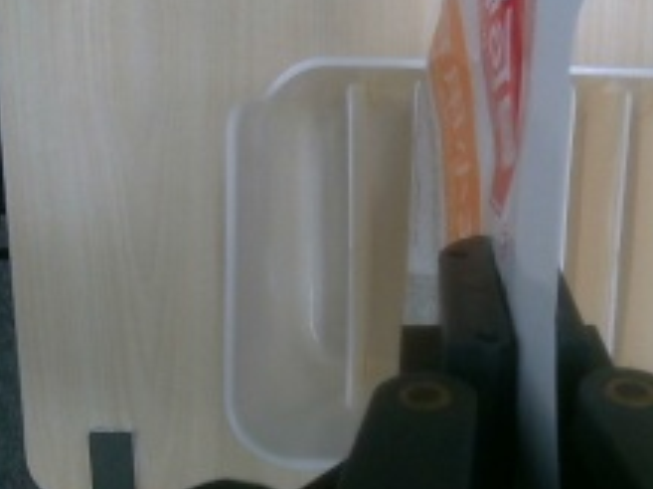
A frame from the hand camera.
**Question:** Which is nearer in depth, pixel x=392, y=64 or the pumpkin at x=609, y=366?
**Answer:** can't see any pumpkin

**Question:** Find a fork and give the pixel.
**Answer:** fork not found

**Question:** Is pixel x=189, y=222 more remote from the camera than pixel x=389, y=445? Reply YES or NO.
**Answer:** YES

